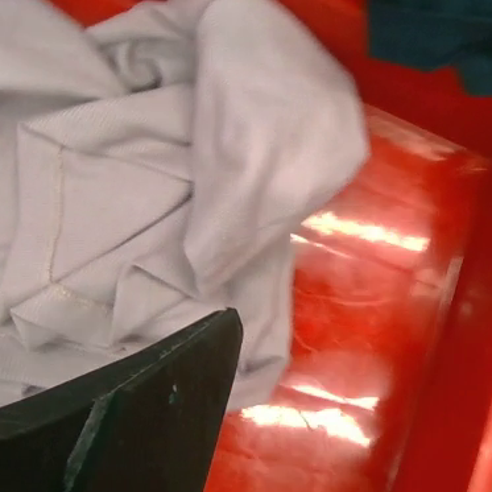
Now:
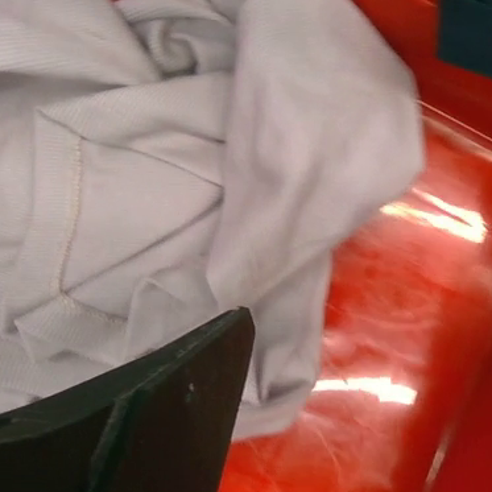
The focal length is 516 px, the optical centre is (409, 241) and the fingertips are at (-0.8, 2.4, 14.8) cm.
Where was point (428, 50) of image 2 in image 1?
[362, 53]
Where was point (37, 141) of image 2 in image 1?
[20, 153]
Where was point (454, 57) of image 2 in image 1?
[384, 55]
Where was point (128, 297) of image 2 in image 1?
[113, 282]
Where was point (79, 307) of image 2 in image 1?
[69, 294]
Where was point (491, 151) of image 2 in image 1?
[427, 141]
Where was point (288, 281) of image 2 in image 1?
[256, 260]
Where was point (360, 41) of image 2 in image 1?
[304, 49]
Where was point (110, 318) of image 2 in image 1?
[97, 304]
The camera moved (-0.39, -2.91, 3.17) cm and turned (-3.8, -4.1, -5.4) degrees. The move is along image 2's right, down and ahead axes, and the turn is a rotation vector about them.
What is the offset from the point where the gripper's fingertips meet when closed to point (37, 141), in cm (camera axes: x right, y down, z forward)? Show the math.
In image 1: (20, 153)
Lens distortion: small
Corrected for the turn = (20, 153) rotated by (3.8, 4.1, 5.4) degrees = (81, 89)
Disparity in y = 89 - 141 = -52 px
Pixels from centre = 89 - 241 = -152 px
Depth = (focal length * move down - pixels from centre * move ahead) / disparity = (516 * (-2.91) - (-152) * 3.17) / (-52) = (-1501.56 - (-481.84)) / (-52) = -1019.72 / (-52) = 19.6 cm
Right of the camera: about -14.3 cm
Down from the camera: about -3.9 cm
From the fingertips = (right, down, depth) - fingertips = (-14.3, -3.9, 19.6) - (-0.8, 2.4, 14.8) = (-13.5, -6.3, 4.8) cm
Between the fingers? no
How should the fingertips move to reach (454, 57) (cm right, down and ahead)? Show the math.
In image 1: (384, 55)
Lens distortion: small
Corrected for the turn = (384, 55) rotated by (3.8, 4.1, 5.4) degrees = (440, 15)
Disparity in y = 15 - 57 = -42 px
Pixels from centre = 15 - 241 = -226 px
Depth = (focal length * move down - pixels from centre * move ahead) / disparity = (516 * (-2.91) - (-226) * 3.17) / (-42) = (-1501.56 - (-716.42)) / (-42) = -785.14 / (-42) = 18.7 cm
Right of the camera = (x - centre x) * depth / focal length = (454 - 409) * 18.7 / 516 = 1.6 cm
Down from the camera = (y - centre y) * depth / focal length = (57 - 241) * 18.7 / 516 = -6.7 cm
From the fingertips = (right, down, depth) - fingertips = (1.6, -6.7, 18.7) - (-0.8, 2.4, 14.8) = (2.4, -9.1, 3.9) cm
Between the fingers? no
